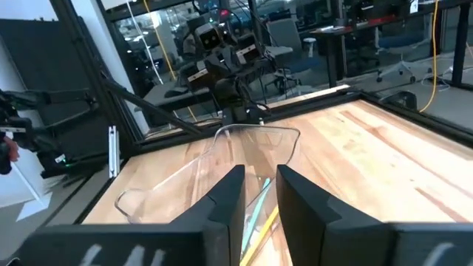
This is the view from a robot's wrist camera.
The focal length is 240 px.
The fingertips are 21.1 centimetres off the table.
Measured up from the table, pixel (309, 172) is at 0.0 centimetres.
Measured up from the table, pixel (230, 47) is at 23.9 centimetres.
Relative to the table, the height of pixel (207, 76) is 18.9 centimetres.
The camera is 27.3 centimetres above the table.
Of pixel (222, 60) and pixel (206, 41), pixel (222, 60) is lower.
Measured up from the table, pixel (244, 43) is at 23.7 centimetres.
